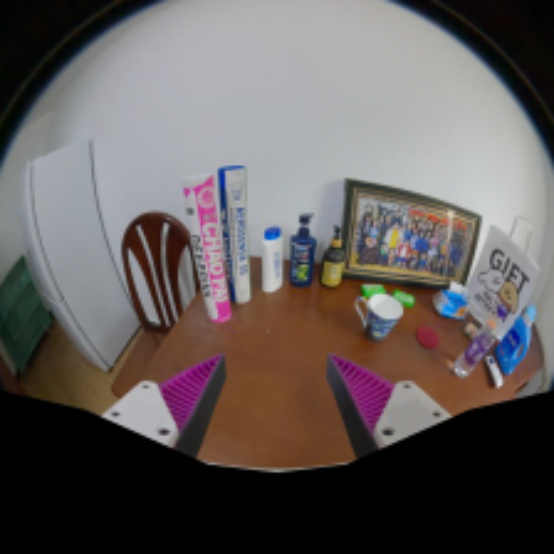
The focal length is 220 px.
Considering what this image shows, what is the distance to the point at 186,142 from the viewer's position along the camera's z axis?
64.7 centimetres

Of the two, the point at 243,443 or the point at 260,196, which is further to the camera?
the point at 260,196

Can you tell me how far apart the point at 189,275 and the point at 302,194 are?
0.668 meters

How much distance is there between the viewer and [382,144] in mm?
565

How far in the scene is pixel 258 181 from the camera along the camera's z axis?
0.711 meters

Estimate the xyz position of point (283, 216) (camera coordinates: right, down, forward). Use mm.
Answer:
(17, -216, 768)

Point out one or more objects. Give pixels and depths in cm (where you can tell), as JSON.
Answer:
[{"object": "wooden chair", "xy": [159, 265], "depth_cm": 83.2}, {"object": "pink box", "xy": [208, 246], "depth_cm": 44.8}, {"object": "gift bag", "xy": [505, 278]}, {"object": "brown wooden table", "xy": [273, 359], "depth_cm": 48.4}, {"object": "tall blue-and-white box", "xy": [236, 228], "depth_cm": 50.5}, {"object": "small white bottle", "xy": [273, 258], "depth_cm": 63.0}]

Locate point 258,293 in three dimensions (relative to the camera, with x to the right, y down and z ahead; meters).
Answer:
(-0.064, 0.055, 0.690)

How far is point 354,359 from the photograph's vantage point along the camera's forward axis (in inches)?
18.82

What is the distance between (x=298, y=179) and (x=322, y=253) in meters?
0.297

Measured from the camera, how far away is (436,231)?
0.625 metres

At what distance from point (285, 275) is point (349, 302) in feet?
0.810

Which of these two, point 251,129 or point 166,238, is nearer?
point 251,129

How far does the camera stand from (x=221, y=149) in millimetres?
657

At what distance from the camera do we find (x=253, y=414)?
1.210 feet

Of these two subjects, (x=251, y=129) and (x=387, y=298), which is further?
(x=251, y=129)

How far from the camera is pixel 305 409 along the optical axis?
37.9cm

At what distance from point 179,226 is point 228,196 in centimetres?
35.4
